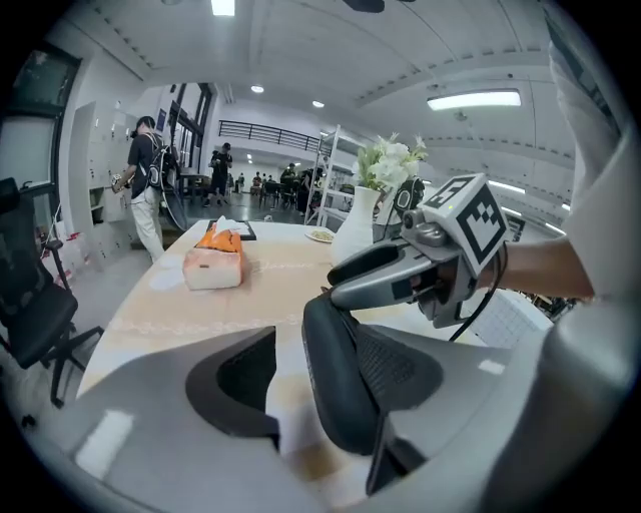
Prompt: Report the depth value at point 216,199.
Response: 132.3 in.

Prompt: How far does point 393,259 lie from the point of view of this shot?
Response: 7.1 in.

Prompt: Camera distance of point 312,268?
Response: 14.3 in.

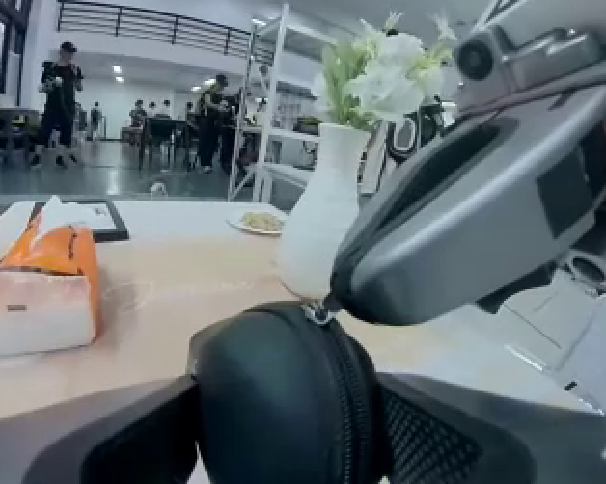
Prompt: Report the depth value at point 483,205.
Response: 2.5 in.

Prompt: How far does point 18,224 lie from the point of view of this shot?
Response: 13.9 in.

Prompt: Camera distance of point 286,66?
Response: 90.1 in.

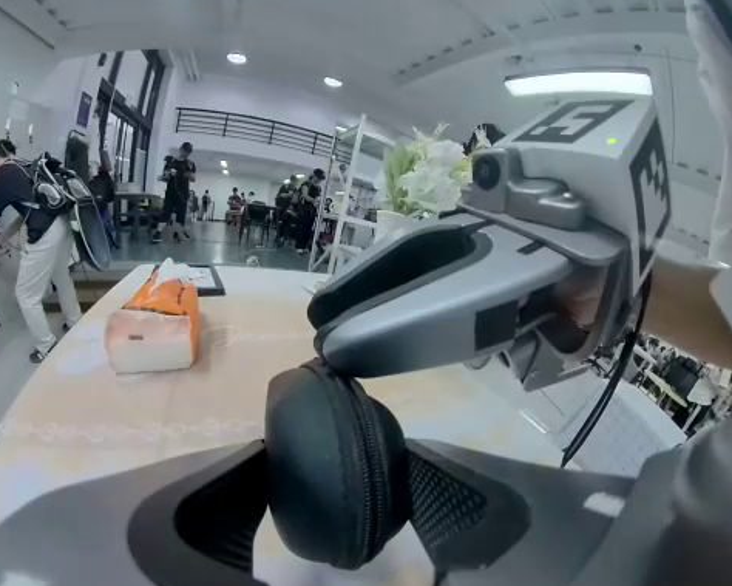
Prompt: Report the depth value at point 456,144.
Response: 10.4 in.

Prompt: How far does point 227,430 lie from the point of view of this shot?
Response: 6.0 in.

Prompt: Camera distance of point 186,333?
Response: 7.6 in.

